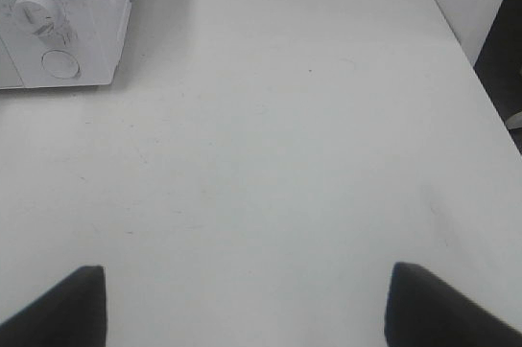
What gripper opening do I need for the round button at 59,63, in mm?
~35 millimetres
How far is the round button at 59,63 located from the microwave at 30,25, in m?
~0.058 metres
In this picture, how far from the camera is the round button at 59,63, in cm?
~48.9 centimetres
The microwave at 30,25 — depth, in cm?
~43.7 centimetres
